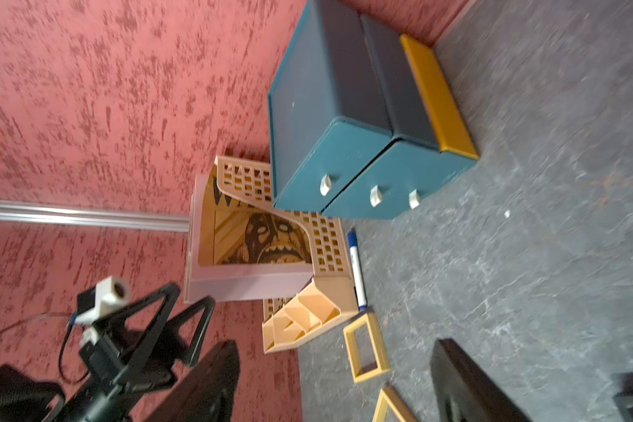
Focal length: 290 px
### The yellow strip at pixel (435, 92) sideways from the fingers: how far? Use cm. Leave out the unit. Positive means right.
14

### What's the z-distance of the yellow strip at pixel (435, 92) from the camera? Use cm. Leave out the unit.
40

